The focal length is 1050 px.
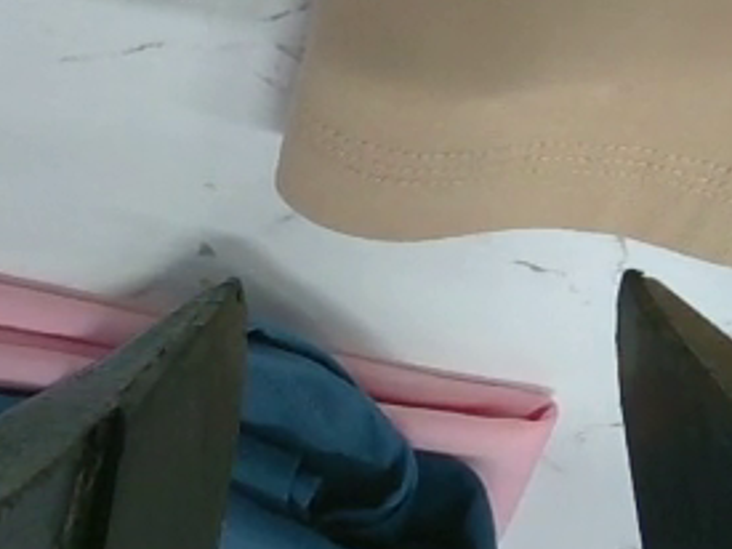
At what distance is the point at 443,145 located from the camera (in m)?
0.18

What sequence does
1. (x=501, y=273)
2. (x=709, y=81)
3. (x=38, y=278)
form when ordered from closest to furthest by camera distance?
(x=709, y=81), (x=501, y=273), (x=38, y=278)

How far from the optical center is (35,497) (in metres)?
0.08

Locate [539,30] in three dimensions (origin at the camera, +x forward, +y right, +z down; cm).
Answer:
(18.2, 3.1, -4.4)

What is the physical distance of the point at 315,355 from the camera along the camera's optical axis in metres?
0.24

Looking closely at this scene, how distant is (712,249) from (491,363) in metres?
0.07

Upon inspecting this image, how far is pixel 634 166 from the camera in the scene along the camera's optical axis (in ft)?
0.65

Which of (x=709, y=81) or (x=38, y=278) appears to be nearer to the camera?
(x=709, y=81)

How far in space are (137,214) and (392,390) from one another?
0.08 m

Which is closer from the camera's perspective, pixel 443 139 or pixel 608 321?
pixel 443 139

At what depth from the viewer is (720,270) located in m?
0.23

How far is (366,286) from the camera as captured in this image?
9.52 inches

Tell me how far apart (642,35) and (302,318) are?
11.0 cm

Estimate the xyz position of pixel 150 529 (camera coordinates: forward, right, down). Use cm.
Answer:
(10.4, -2.0, 2.4)

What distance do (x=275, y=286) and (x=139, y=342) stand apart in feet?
0.42

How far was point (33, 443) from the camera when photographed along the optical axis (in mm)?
91

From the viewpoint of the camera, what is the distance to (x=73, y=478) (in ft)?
0.28

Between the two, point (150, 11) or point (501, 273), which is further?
point (501, 273)

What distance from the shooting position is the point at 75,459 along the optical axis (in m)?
0.09

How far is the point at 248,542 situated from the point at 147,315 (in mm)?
58

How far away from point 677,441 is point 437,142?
0.289ft

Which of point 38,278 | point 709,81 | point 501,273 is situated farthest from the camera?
point 38,278

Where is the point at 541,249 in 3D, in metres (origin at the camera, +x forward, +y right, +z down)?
(0.227, 0.038, -0.006)
